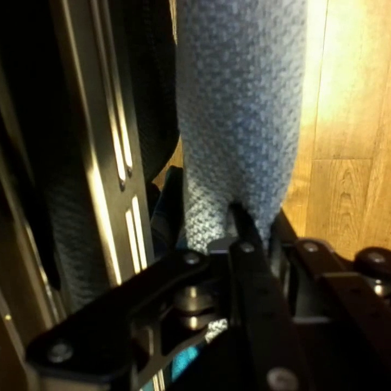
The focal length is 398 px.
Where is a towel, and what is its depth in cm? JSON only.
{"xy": [241, 98], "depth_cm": 14.1}
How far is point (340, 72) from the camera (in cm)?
94.6
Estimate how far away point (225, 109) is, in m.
0.145
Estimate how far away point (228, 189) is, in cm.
15.9
